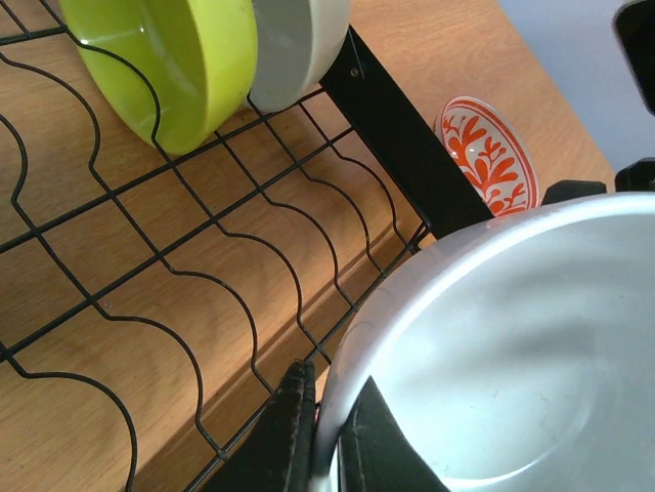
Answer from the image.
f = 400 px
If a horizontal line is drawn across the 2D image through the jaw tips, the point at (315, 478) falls below it.
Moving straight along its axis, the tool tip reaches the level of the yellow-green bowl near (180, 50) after 17.2 centimetres.
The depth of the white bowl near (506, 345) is 12.1 centimetres.
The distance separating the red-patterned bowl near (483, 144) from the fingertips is 32.7 centimetres.
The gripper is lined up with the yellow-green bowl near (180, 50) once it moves 8.3 centimetres left and 7.1 centimetres up.
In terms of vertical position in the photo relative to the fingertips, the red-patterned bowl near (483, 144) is further up.
